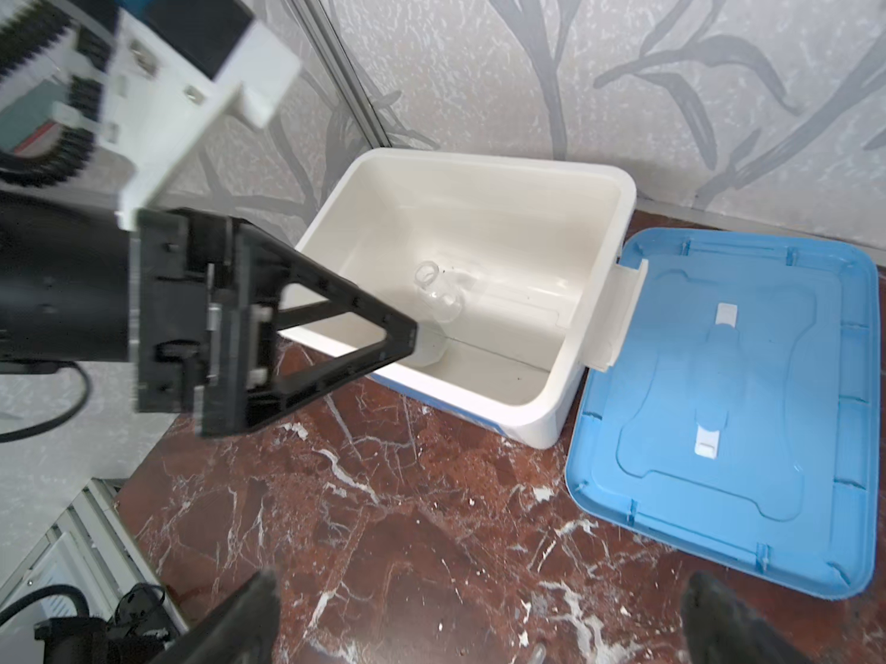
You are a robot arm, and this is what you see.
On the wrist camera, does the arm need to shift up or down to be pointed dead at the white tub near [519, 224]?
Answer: Up.
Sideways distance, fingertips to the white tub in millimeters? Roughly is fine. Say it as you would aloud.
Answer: Fifty-five millimetres to the right.
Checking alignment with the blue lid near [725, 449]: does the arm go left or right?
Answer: Right.
